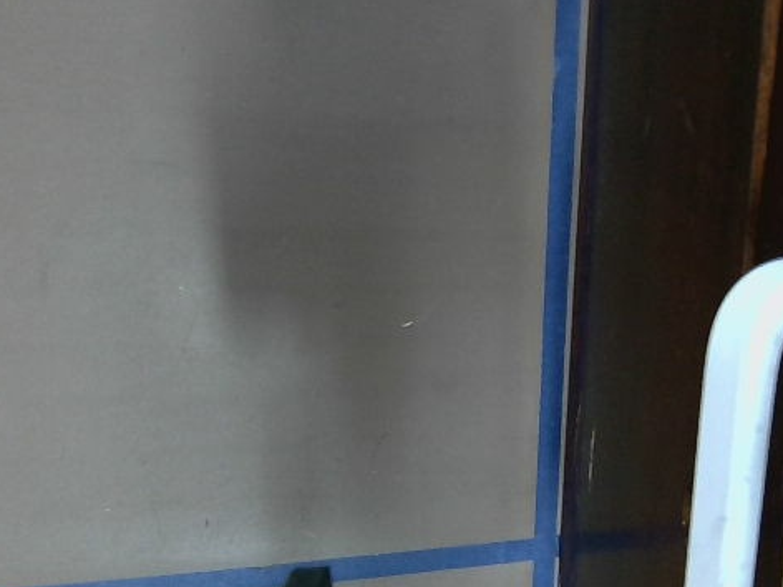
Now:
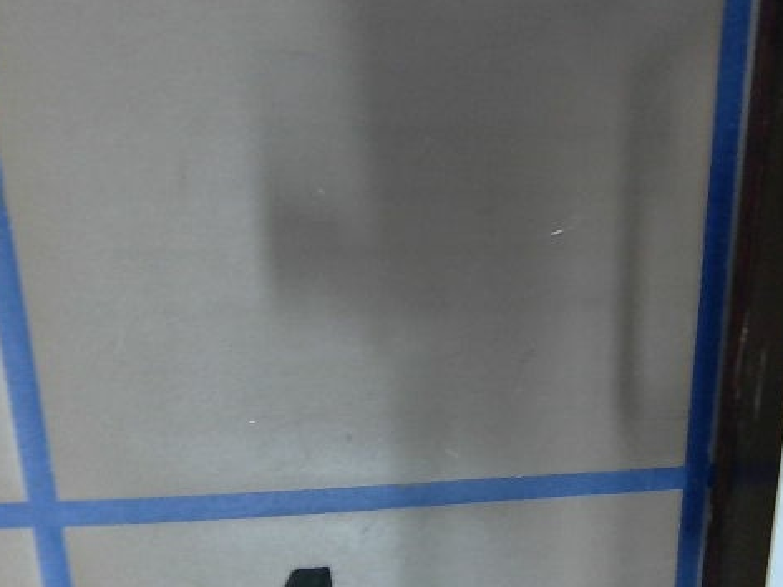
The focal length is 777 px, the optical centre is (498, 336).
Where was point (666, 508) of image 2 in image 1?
[518, 579]
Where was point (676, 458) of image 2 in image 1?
[525, 531]
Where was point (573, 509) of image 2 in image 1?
[429, 585]
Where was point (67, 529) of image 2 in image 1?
out of view
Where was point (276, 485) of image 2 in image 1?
[132, 572]
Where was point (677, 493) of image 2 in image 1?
[528, 564]
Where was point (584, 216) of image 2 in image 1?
[433, 310]
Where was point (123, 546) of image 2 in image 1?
out of view
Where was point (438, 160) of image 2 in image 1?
[294, 259]
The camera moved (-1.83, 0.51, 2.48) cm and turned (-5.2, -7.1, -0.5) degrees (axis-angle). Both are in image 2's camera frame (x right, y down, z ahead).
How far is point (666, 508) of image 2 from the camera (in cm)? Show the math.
Match in image 1: (518, 579)
Lens distortion: small
Corrected for the turn = (518, 579) rotated by (5.2, 7.1, 0.5) degrees = (612, 506)
Disparity in x = 612 − 666 = -54 px
Pixels from centre = 612 − 498 = 114 px
Depth = (focal length × move right − pixels from centre × move ahead) ÷ disparity = (777 × (-1.83) − 114 × 2.48) ÷ (-54) = (-1421.91 − 282.72) ÷ (-54) = -1704.63 ÷ (-54) = 31.6 cm
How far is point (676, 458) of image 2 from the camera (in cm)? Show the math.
Match in image 1: (525, 531)
Lens distortion: small
Corrected for the turn = (525, 531) rotated by (5.2, 7.1, 0.5) degrees = (620, 460)
Disparity in x = 620 − 676 = -56 px
Pixels from centre = 620 − 498 = 122 px
Depth = (focal length × move right − pixels from centre × move ahead) ÷ disparity = (777 × (-1.83) − 122 × 2.48) ÷ (-56) = (-1421.91 − 302.56) ÷ (-56) = -1724.47 ÷ (-56) = 30.8 cm
